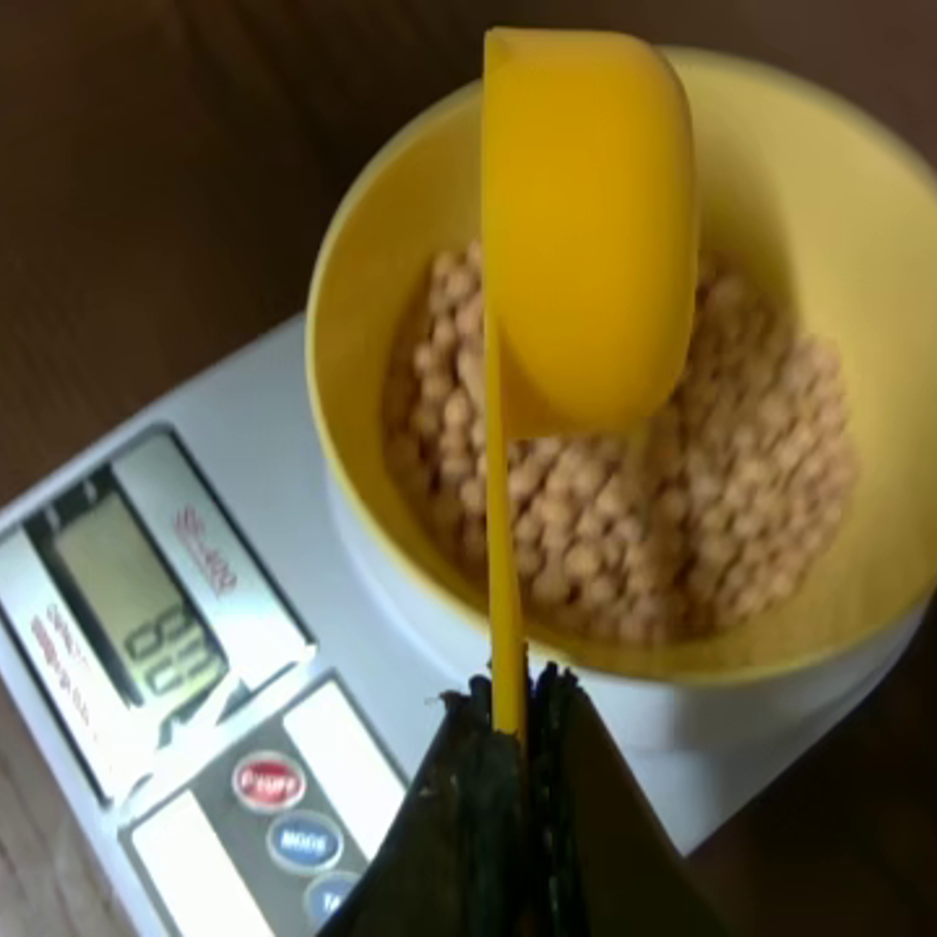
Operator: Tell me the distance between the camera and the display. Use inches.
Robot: ~7.3 inches
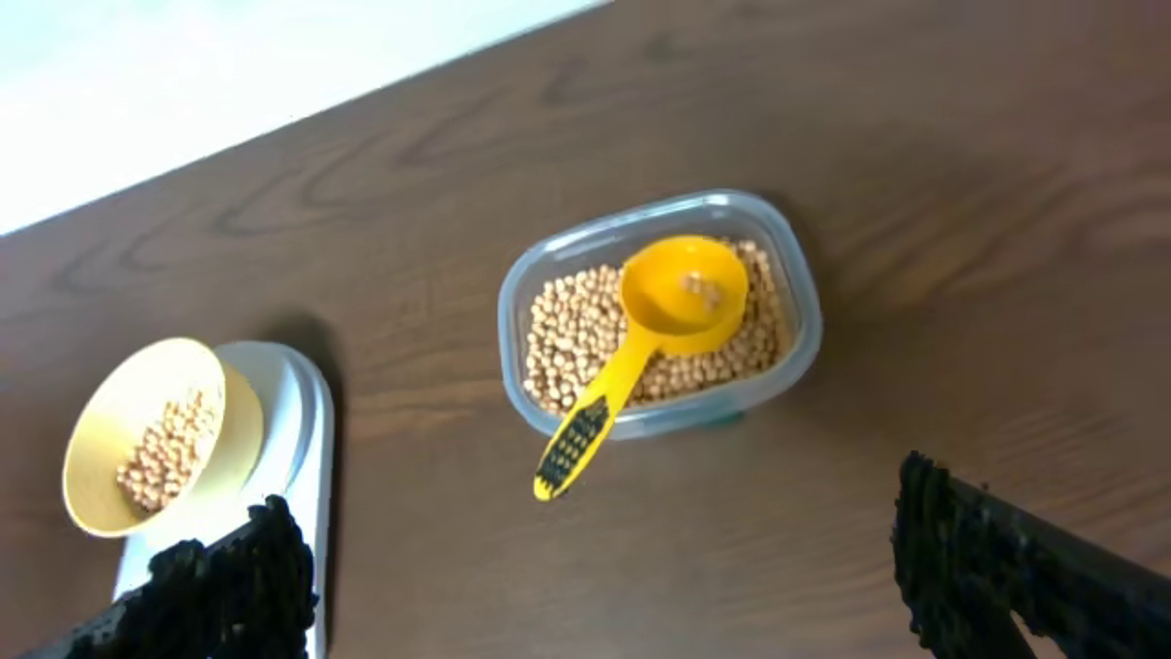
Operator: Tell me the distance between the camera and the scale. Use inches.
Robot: ~14.8 inches
